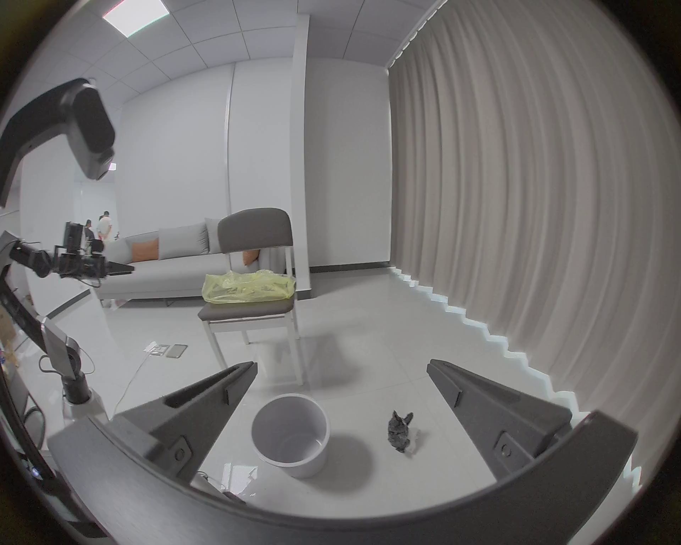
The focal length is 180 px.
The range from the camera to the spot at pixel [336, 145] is 196.2 centimetres.
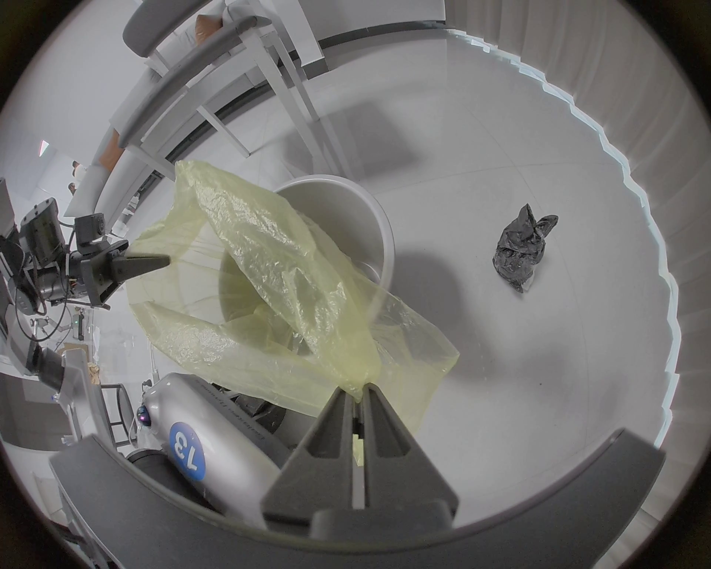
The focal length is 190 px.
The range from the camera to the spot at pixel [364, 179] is 48.5 centimetres.
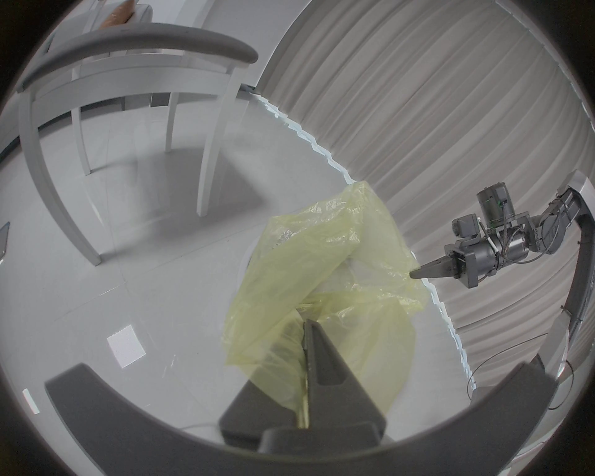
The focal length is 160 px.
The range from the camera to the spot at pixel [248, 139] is 84.7 centimetres.
